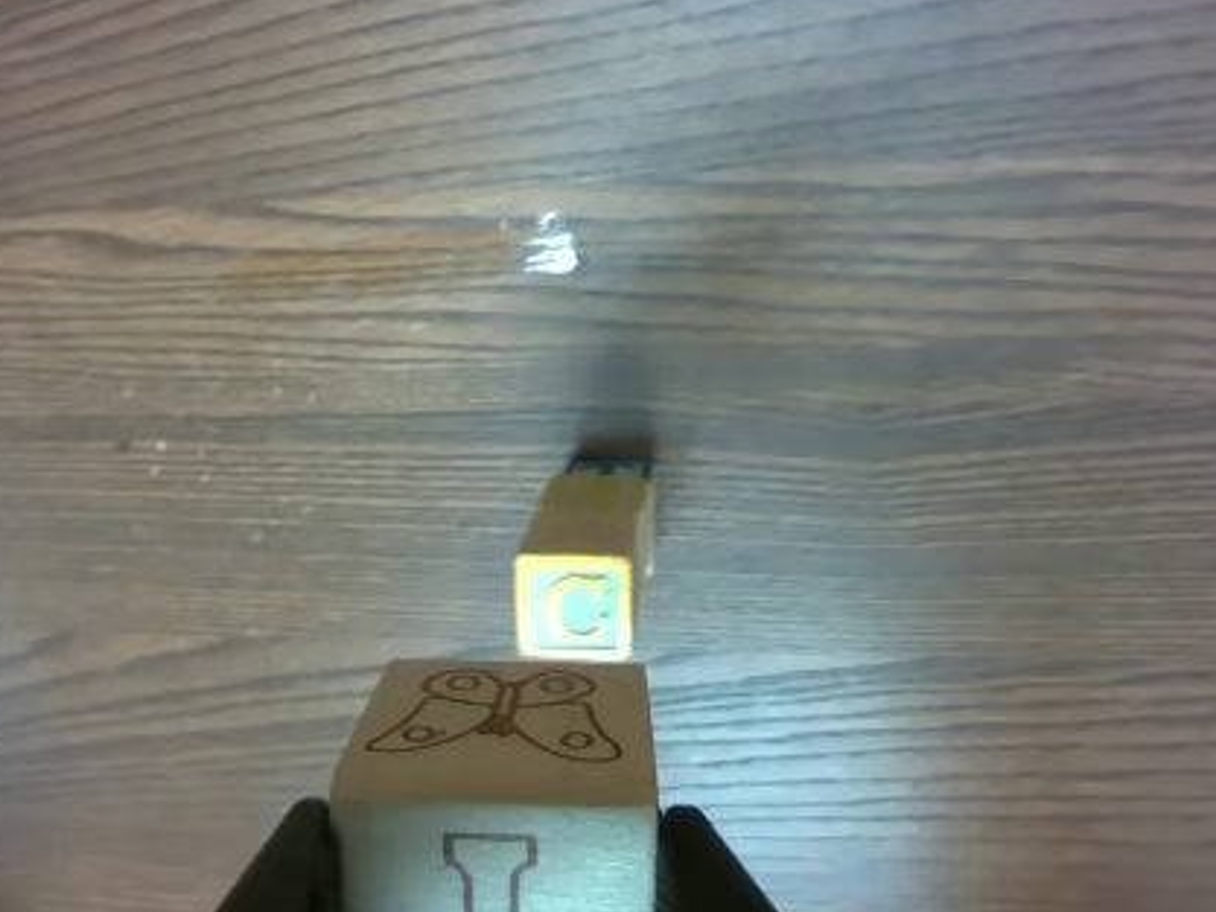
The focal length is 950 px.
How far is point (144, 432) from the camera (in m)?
0.352
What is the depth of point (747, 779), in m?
0.355
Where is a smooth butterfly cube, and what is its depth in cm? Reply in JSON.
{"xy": [497, 770], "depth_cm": 8.6}
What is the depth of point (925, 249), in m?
0.281
